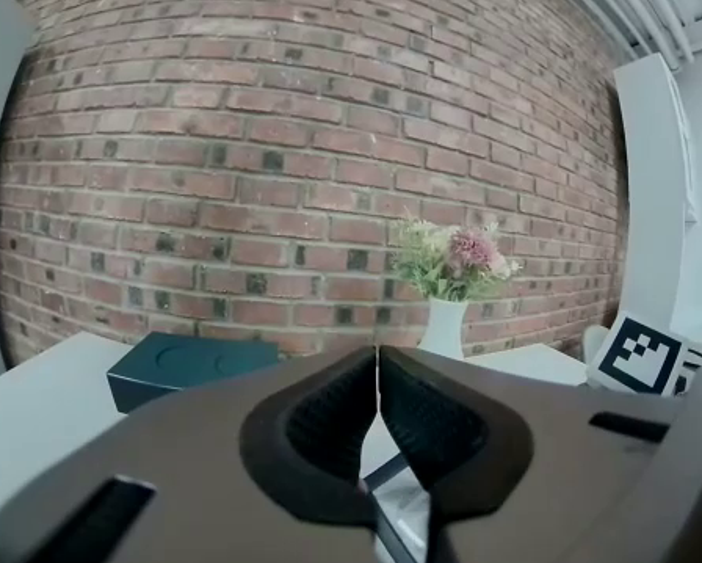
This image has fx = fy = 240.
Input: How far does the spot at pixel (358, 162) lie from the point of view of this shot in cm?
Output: Approximately 43.4 cm
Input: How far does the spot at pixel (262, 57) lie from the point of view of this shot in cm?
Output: Approximately 34.4 cm
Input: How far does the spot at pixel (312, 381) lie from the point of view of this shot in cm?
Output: Approximately 7.6 cm
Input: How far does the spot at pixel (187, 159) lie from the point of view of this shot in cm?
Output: Approximately 37.5 cm
